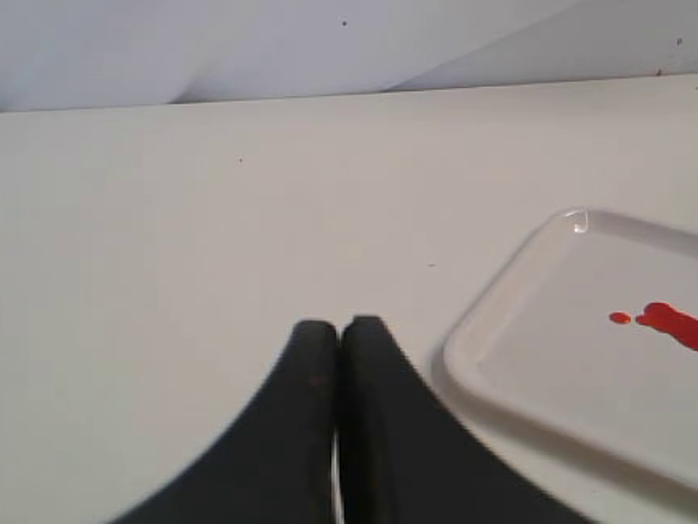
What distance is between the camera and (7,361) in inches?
17.16

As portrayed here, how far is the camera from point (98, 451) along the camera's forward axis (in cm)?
37.8

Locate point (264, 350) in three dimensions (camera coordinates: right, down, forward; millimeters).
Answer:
(-45, 47, 430)

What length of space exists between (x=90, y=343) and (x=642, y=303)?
1.007 ft

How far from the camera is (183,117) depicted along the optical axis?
713mm

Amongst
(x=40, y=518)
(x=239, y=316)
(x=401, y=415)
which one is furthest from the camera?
(x=239, y=316)

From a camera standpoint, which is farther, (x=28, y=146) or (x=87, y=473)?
(x=28, y=146)

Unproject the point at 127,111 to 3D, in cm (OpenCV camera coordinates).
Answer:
(-20.9, -14.2, 73.3)

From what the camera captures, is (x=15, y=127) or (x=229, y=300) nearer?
(x=229, y=300)

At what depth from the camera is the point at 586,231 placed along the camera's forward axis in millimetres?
507

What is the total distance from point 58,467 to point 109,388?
0.052 metres

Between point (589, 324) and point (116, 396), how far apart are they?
25.2 cm

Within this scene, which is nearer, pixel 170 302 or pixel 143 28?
pixel 170 302

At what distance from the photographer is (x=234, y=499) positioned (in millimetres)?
72

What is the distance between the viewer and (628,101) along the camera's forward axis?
26.59 inches

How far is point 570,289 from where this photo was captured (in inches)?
18.09

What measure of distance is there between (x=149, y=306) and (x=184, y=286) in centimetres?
2.6

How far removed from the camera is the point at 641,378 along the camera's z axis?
397 mm

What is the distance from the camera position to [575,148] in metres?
0.610

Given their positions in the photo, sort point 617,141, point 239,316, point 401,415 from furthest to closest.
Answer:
point 617,141 > point 239,316 > point 401,415

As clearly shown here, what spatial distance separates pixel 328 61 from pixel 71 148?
245 millimetres

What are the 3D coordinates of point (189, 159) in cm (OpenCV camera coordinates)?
(-13.0, -8.4, 63.7)

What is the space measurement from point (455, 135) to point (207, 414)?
0.344 metres
